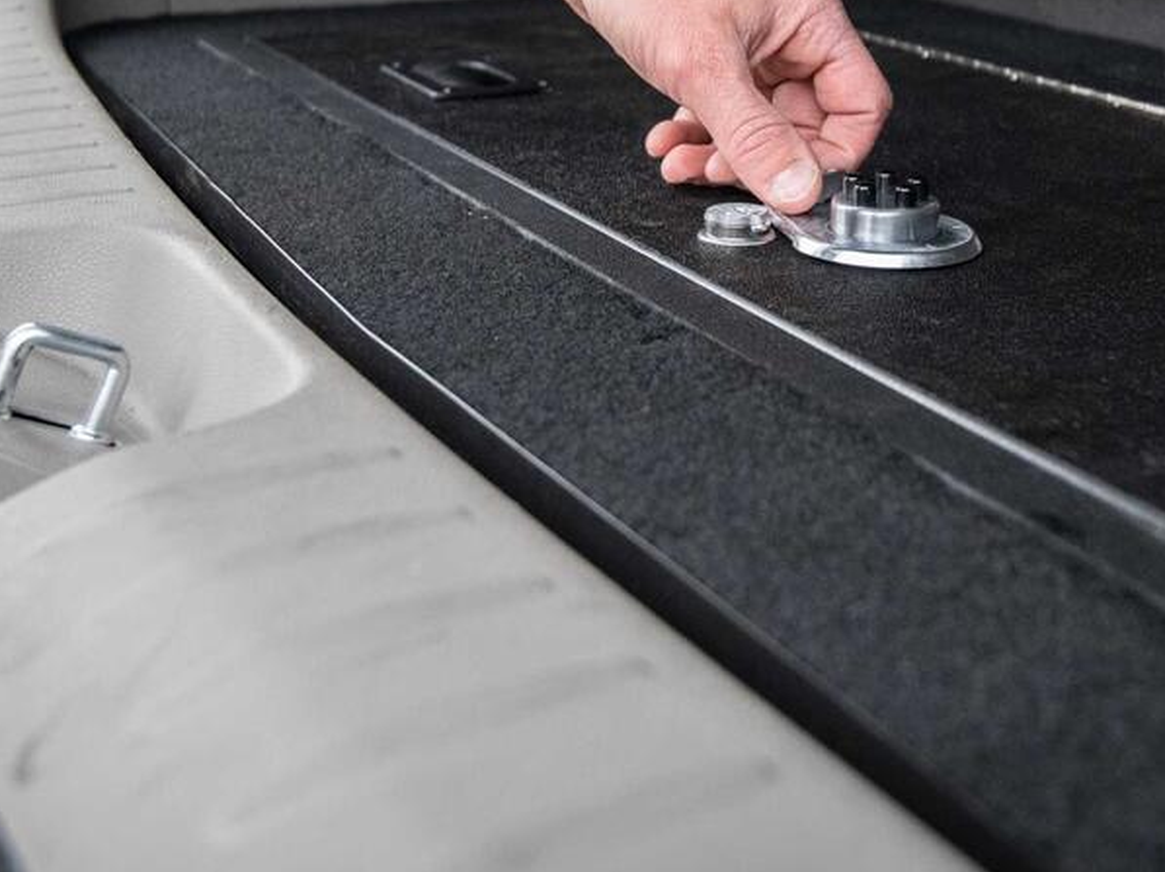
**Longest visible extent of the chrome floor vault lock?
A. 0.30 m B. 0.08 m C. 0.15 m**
B. 0.08 m

